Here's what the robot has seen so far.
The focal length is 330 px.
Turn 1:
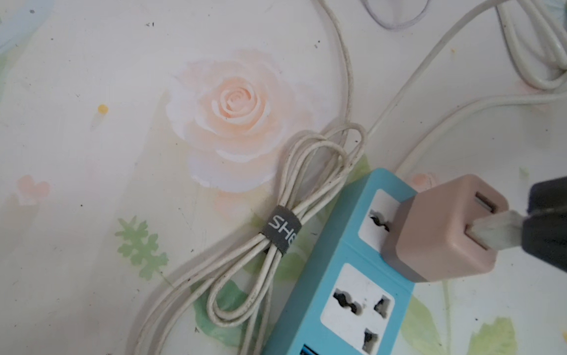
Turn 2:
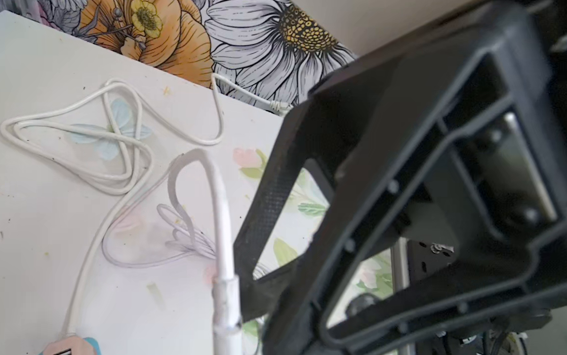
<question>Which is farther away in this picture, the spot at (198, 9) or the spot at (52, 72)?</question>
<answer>spot at (198, 9)</answer>
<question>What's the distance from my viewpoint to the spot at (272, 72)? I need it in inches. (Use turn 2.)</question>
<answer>24.1</answer>
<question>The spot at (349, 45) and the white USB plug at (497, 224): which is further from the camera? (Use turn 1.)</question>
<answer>spot at (349, 45)</answer>
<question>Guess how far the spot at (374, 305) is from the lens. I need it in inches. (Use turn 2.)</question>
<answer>3.7</answer>
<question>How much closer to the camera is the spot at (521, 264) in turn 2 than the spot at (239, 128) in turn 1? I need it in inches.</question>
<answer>5.2</answer>
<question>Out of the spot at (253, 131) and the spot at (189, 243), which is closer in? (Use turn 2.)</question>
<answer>spot at (189, 243)</answer>
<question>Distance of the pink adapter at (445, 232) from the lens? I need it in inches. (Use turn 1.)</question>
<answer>6.3</answer>
